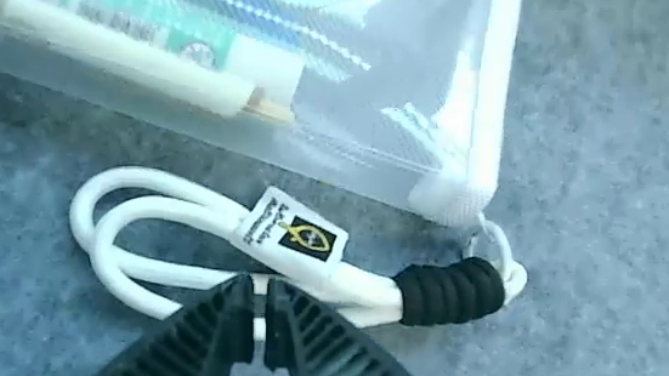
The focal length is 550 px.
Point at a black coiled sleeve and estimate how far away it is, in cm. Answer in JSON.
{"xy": [449, 289], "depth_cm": 15.0}
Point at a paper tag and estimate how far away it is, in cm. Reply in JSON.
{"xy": [293, 237], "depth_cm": 14.4}
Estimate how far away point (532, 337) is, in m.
0.175
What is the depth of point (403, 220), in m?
0.176
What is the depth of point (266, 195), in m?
0.151
